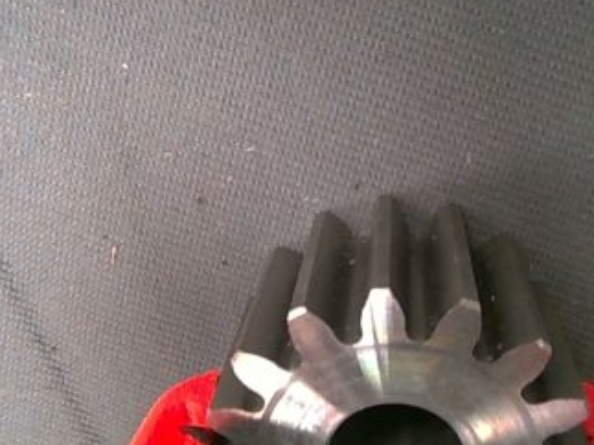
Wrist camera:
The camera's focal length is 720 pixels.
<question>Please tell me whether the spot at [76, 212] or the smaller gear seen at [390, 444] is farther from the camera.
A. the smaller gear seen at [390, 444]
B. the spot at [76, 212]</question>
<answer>B</answer>
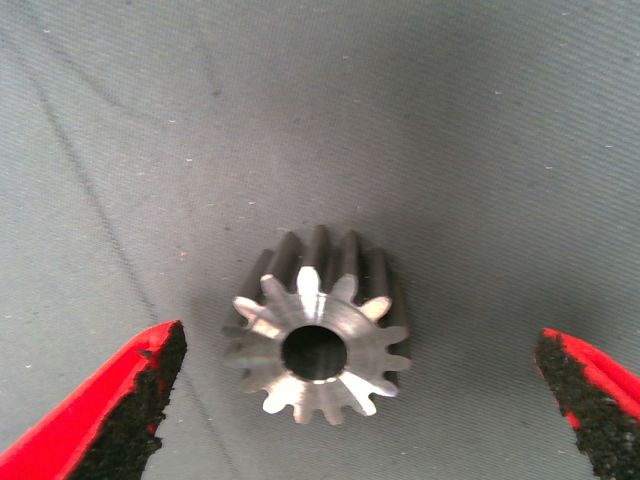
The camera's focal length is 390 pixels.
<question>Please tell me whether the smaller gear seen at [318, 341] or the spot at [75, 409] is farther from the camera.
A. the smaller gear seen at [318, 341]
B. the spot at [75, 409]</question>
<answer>A</answer>
